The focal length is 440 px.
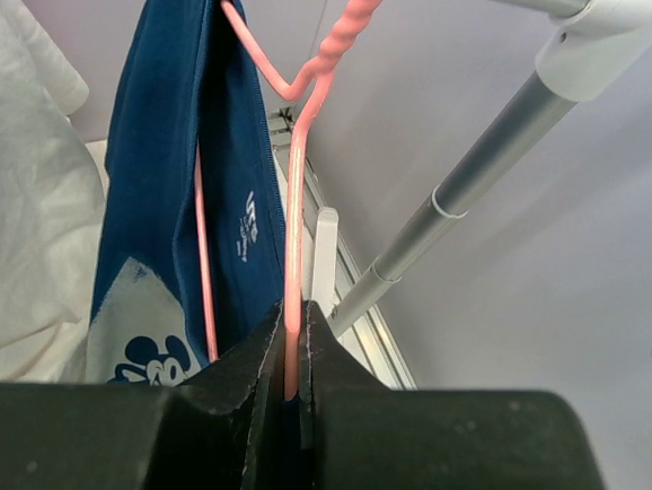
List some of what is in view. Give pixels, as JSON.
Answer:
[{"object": "pink hanger", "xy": [296, 199]}]

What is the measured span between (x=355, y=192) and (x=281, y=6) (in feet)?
0.809

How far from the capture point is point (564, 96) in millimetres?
163

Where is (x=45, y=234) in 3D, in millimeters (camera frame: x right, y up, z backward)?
(-247, 9, -380)

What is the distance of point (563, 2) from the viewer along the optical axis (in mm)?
132

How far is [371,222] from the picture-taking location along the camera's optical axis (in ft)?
1.958

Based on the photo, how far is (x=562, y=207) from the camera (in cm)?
35.0

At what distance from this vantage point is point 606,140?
309mm

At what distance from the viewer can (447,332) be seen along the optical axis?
516 mm

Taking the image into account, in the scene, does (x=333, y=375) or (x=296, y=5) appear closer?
(x=333, y=375)

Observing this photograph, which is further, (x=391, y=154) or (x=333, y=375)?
(x=391, y=154)

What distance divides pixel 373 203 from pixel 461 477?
0.557m

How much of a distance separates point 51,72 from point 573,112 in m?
0.398

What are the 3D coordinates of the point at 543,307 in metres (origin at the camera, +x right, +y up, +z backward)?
(0.192, -0.055, -0.391)

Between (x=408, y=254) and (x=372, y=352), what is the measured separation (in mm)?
330

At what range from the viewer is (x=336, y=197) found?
66.2 centimetres

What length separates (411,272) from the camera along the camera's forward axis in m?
0.549

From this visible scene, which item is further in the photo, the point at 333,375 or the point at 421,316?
the point at 421,316
